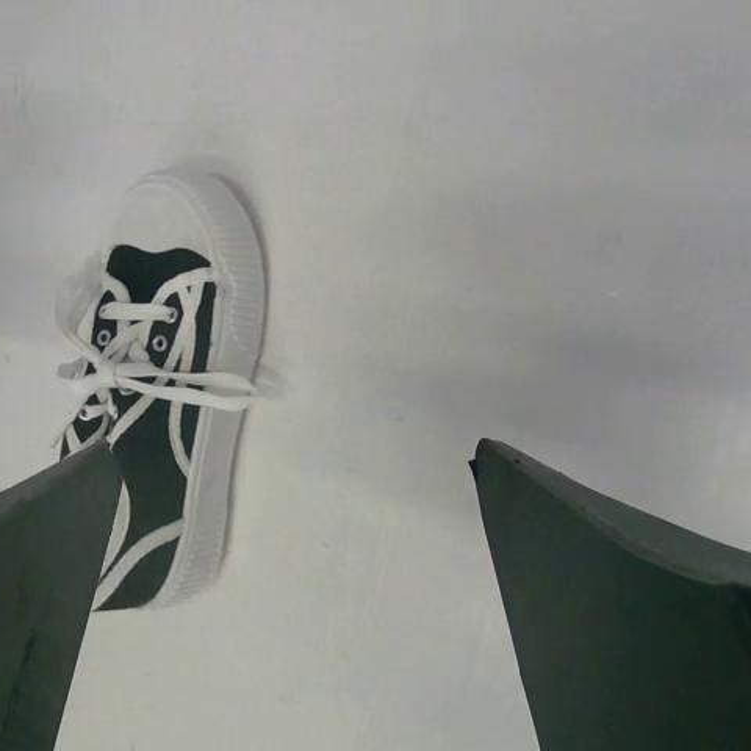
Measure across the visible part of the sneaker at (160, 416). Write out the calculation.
True size: about 23.1 cm
Edges: (160, 174), (160, 604)
Size in the image = 604 - 174 = 430 px
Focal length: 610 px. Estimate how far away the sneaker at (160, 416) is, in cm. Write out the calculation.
Distance = focal length * true size / size in the image = 610 * 23.1 / 430 = 32.8 cm
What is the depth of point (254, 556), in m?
0.342
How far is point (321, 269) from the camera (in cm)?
31.9
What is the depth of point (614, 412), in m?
0.250
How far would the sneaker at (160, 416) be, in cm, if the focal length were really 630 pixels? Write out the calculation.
Distance = focal length * true size / size in the image = 630 * 23.1 / 430 = 33.8 cm
